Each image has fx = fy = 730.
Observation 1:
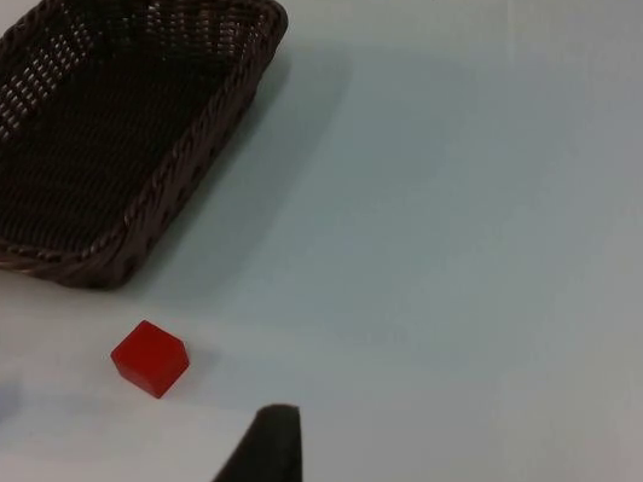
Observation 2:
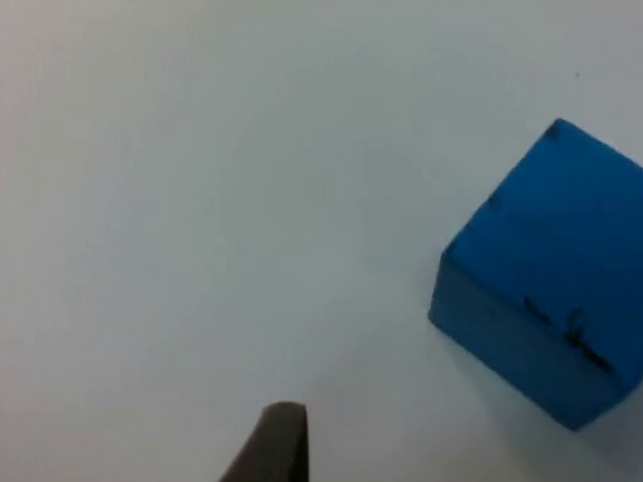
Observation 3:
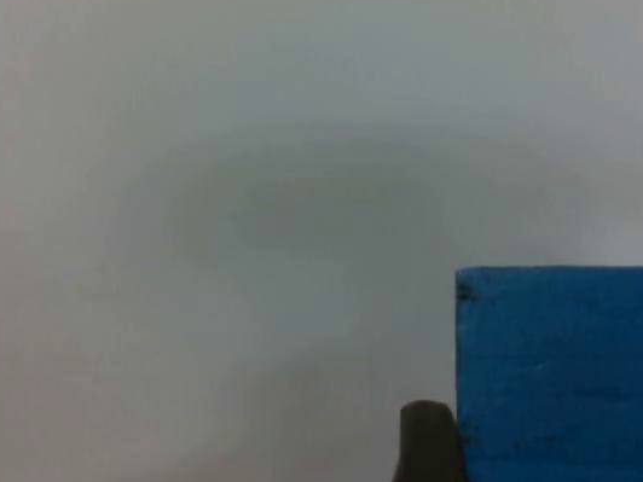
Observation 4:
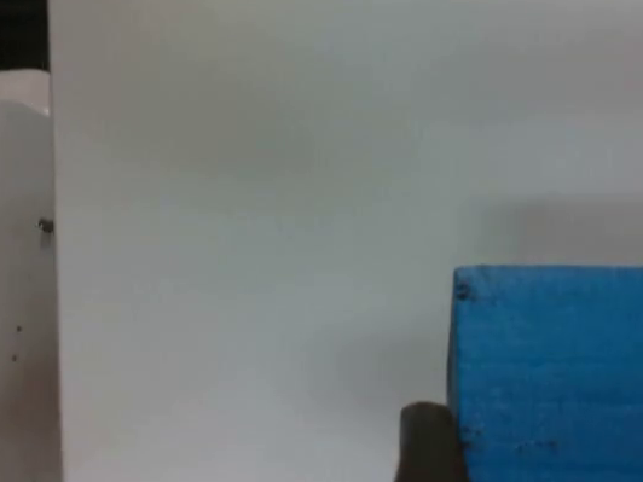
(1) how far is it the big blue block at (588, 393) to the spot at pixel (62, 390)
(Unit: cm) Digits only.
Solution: 14.4
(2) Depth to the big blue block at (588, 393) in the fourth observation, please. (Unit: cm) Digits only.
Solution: 9.6
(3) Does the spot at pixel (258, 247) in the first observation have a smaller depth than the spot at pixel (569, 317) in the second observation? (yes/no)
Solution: no
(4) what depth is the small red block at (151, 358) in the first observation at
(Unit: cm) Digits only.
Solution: 41.5
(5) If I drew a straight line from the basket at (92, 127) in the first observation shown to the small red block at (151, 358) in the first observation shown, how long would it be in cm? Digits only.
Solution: 23.9
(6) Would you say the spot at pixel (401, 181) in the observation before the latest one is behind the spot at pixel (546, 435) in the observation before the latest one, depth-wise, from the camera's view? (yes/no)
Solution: yes
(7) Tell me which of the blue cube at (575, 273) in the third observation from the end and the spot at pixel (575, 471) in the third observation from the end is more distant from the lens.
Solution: spot at pixel (575, 471) in the third observation from the end
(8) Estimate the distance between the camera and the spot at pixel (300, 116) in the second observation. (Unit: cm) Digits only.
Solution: 23.6
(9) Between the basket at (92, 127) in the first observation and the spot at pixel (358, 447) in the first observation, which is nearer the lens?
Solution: spot at pixel (358, 447) in the first observation
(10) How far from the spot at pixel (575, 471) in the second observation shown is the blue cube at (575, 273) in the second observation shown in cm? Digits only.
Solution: 6.0
